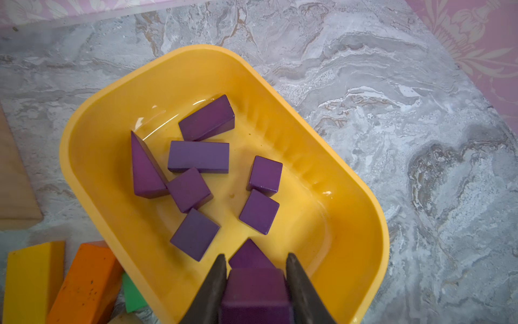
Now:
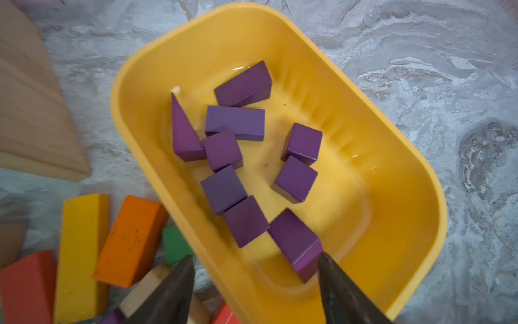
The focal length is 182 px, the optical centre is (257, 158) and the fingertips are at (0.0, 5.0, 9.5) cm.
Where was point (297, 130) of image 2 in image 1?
[258, 163]
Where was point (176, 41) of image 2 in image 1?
[135, 82]
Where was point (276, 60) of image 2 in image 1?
[239, 94]
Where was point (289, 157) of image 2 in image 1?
[252, 189]
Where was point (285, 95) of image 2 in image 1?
[249, 125]
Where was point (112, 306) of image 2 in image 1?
out of view
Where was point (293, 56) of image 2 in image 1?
[253, 91]
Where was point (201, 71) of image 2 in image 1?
[163, 106]
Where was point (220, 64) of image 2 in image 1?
[183, 98]
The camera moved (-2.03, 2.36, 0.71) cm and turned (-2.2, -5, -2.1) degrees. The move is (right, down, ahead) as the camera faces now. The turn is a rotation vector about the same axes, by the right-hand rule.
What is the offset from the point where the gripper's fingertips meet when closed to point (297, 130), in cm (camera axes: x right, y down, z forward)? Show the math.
Same point in image 1: (258, 163)
Lens distortion: small
Corrected for the turn = (258, 163) rotated by (2.2, 5, 2.1) degrees = (274, 156)
Disparity in y = 156 - 130 = 26 px
Pixels from centre = 156 - 158 = -2 px
Depth = (focal length * move down - pixels from centre * move ahead) / disparity = (182 * 2.36 - (-2) * 0.71) / 26 = (429.52 - (-1.42)) / 26 = 430.94 / 26 = 16.6 cm
Right of the camera: about 3.7 cm
Down from the camera: about -2.4 cm
From the fingertips = (right, down, depth) - fingertips = (3.7, -2.4, 16.6) - (0.0, 5.0, 9.5) = (3.7, -7.4, 7.1) cm
Between the fingers? no
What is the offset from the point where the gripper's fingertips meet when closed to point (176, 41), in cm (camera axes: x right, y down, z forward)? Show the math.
Same point in image 1: (135, 82)
Lens distortion: small
Corrected for the turn = (135, 82) rotated by (2.2, 5, 2.1) degrees = (158, 74)
Disparity in y = 74 - 41 = 33 px
Pixels from centre = 74 - 158 = -84 px
Depth = (focal length * move down - pixels from centre * move ahead) / disparity = (182 * 2.36 - (-84) * 0.71) / 33 = (429.52 - (-59.64)) / 33 = 489.16 / 33 = 14.8 cm
Right of the camera: about -6.6 cm
Down from the camera: about -9.0 cm
From the fingertips = (right, down, depth) - fingertips = (-6.6, -9.0, 14.8) - (0.0, 5.0, 9.5) = (-6.6, -14.0, 5.3) cm
Between the fingers? no
